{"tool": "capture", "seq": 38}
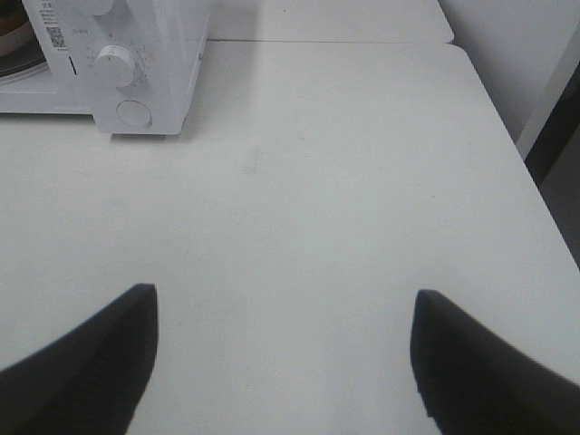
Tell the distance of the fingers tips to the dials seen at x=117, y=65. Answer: Approx. 39.3 centimetres
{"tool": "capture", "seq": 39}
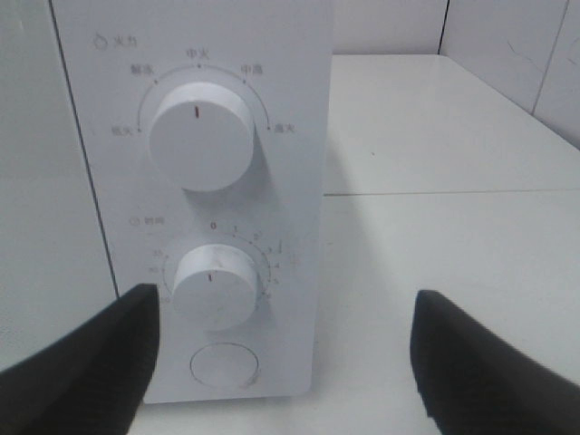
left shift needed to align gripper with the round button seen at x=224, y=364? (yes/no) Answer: Yes
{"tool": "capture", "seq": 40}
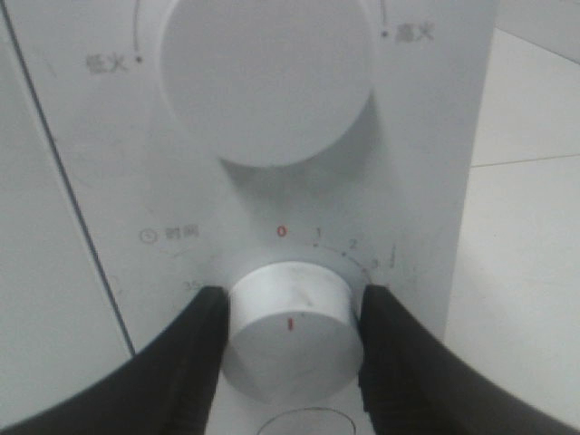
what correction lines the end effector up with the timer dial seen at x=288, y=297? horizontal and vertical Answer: Left by 0.1 centimetres, then up by 1.2 centimetres
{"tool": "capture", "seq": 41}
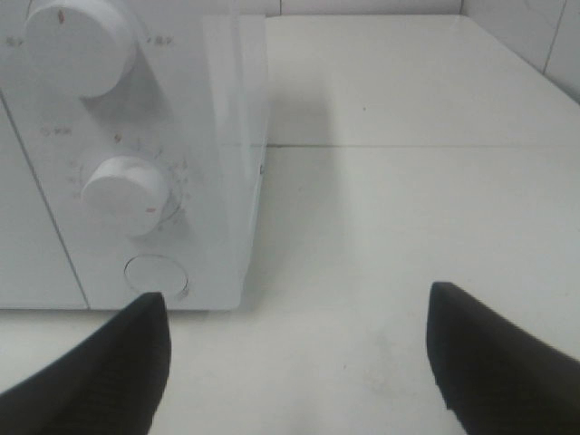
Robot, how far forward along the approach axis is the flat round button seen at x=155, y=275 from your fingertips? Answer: Approx. 12.8 centimetres
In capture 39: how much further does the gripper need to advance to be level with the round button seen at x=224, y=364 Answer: Approx. 9.2 centimetres
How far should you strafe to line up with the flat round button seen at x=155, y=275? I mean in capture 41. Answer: Left by 7.4 centimetres
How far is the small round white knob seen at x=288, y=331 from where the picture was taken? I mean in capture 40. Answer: Approx. 10.8 centimetres
